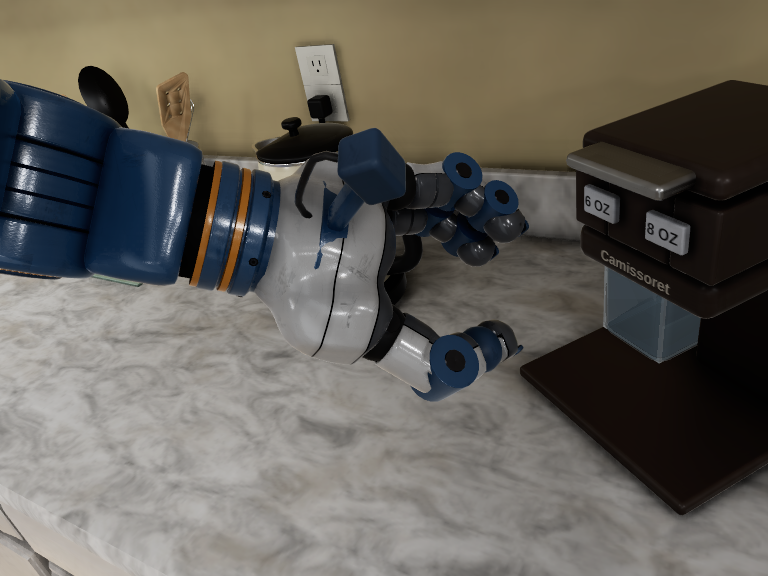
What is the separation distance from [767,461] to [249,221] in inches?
18.47

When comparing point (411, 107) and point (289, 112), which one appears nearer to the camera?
point (411, 107)

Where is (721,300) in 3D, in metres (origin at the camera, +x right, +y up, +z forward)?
(0.205, -0.008, 0.374)

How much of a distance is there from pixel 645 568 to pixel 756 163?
29.5 centimetres

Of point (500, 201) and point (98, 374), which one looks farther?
point (98, 374)

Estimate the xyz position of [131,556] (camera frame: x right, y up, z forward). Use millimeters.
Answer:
(-222, -236, 542)

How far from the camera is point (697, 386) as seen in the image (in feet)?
1.874

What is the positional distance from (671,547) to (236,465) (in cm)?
38.9

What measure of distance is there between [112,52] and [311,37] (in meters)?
0.461

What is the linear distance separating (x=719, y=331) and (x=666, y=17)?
0.353 m

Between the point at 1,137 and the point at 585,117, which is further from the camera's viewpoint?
the point at 585,117

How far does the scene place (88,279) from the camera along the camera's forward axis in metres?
1.016

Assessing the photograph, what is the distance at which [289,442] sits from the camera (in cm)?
62.0

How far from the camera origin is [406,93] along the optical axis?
88.2 centimetres

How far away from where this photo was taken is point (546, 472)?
53.6 centimetres

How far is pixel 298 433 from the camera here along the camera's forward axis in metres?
0.629

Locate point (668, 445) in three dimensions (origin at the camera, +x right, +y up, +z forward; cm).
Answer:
(24.0, -13.3, 52.1)

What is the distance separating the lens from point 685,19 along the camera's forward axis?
2.182ft

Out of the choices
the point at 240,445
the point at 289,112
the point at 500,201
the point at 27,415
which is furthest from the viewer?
the point at 289,112

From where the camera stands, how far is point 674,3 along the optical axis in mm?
662

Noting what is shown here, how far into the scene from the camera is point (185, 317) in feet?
2.823

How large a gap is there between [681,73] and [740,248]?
16.55 inches

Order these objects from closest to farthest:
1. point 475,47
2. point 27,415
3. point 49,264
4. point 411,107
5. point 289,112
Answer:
point 49,264, point 27,415, point 475,47, point 411,107, point 289,112
